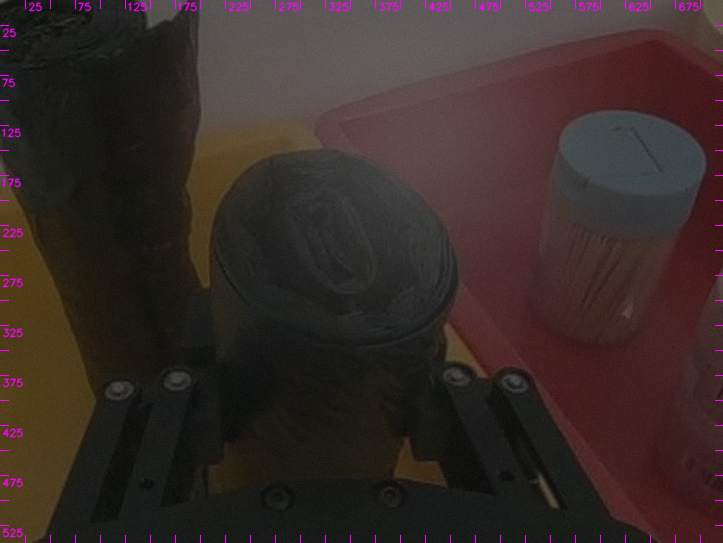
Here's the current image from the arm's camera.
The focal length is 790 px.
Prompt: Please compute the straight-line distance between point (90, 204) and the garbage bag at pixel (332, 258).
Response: roughly 8.9 cm

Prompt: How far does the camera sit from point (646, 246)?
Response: roughly 28.2 cm

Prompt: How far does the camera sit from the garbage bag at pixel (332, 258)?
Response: roughly 13.8 cm

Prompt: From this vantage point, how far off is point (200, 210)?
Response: roughly 32.0 cm

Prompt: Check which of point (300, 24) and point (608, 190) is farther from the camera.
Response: point (300, 24)

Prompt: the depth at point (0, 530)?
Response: roughly 26.4 cm

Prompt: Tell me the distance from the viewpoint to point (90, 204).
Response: roughly 19.7 cm

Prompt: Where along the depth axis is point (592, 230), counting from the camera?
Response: roughly 28.2 cm

